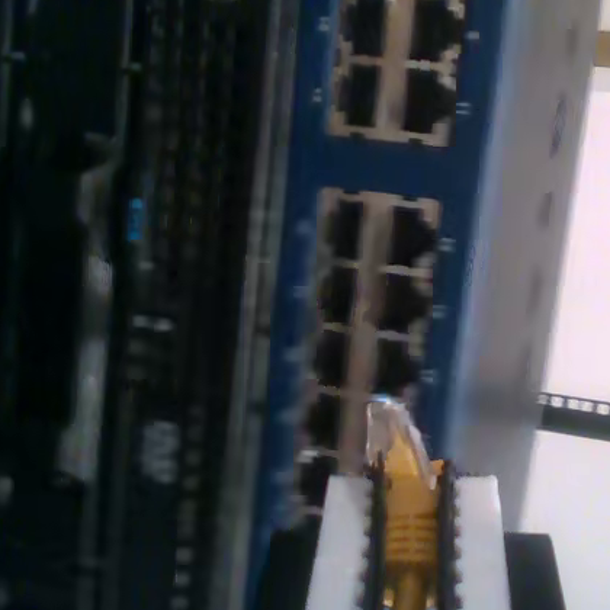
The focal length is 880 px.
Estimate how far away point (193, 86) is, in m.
0.180
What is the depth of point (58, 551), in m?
0.201
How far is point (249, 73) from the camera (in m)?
0.178
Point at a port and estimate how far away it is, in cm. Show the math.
Location: (430, 99)
Edges: (427, 133), (431, 71)
Size in the image = √((431 − 427)² + (133 − 71)²) = 62 px
True size ≈ 1.2 cm
Distance from the camera = focal length × true size / size in the image = 880 × 1.2 / 62 = 17.0 cm
